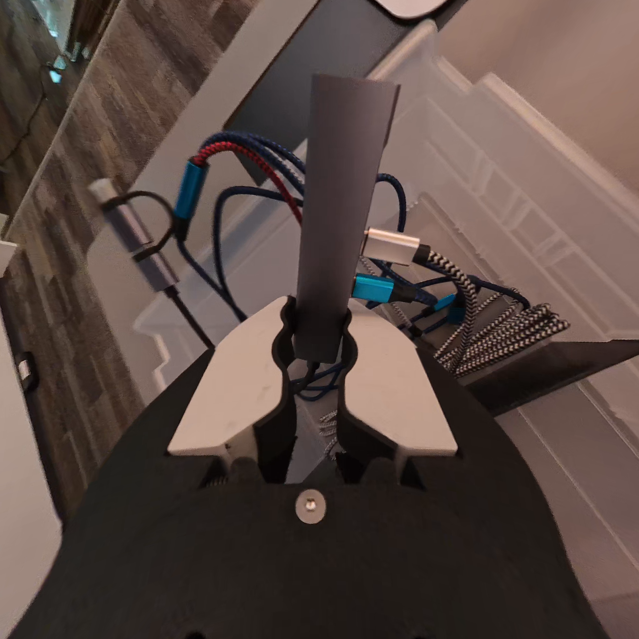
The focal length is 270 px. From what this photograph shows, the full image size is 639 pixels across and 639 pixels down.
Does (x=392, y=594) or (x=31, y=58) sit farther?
(x=31, y=58)

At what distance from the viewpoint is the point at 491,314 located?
176mm

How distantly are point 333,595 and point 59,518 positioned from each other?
269.1cm

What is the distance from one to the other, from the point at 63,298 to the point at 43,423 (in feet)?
3.031

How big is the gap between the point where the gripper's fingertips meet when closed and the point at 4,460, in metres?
2.682

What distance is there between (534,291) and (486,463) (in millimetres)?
131

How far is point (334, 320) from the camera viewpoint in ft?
0.365

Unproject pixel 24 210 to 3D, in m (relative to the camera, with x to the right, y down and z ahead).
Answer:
(-2.365, -0.875, 2.151)

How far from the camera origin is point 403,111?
13.0 centimetres

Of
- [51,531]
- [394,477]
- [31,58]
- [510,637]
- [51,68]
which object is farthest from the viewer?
[31,58]

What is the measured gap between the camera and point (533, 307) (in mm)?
154

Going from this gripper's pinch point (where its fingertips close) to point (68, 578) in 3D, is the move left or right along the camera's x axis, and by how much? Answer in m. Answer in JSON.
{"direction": "left", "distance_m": 0.041}

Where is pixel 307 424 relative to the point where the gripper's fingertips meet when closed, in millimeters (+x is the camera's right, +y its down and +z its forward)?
(-10, 100, 88)

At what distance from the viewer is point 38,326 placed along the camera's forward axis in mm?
2000

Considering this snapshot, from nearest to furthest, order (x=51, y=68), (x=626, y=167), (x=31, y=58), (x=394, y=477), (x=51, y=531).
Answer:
(x=394, y=477) → (x=626, y=167) → (x=51, y=531) → (x=51, y=68) → (x=31, y=58)

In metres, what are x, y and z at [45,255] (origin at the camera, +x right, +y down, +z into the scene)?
(-2.022, -0.471, 1.980)

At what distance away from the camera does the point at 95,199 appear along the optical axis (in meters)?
1.711

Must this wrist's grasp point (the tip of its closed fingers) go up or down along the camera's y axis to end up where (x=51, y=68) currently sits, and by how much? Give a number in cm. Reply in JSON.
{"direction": "up", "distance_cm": 182.9}

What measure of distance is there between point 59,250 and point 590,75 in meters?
2.670

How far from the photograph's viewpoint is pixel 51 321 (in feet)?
6.285

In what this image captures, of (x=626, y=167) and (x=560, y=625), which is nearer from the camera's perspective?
(x=560, y=625)

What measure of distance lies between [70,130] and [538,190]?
9.286 ft

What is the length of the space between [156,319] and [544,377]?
0.209 m

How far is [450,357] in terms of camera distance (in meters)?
0.174

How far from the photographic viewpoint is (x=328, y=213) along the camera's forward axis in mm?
86

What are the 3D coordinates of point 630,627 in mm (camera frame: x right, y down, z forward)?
(172, 170, 148)
